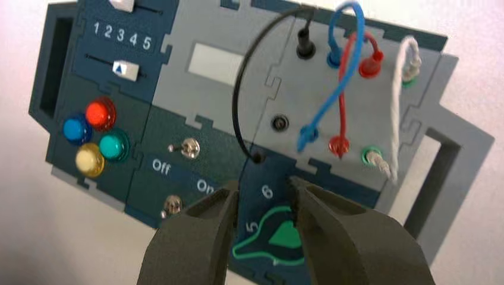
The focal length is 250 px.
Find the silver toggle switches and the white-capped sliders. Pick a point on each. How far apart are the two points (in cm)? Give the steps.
Silver toggle switches: pixel (190, 148), depth ≈ 21.0 cm
White-capped sliders: pixel (126, 70), depth ≈ 21.2 cm
Gap in the image plane ≈ 8.5 cm
Depth gap = 21.2 - 21.0 = 0.2 cm
Total distance = sqrt(gap in the image plane^2 + depth gap^2) = sqrt(8.5^2 + 0.2^2) = 8.5 cm
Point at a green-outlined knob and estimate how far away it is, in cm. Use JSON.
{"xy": [286, 235], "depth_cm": 17.5}
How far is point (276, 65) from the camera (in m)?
0.190
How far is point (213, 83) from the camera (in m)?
0.205
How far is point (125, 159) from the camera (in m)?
0.234
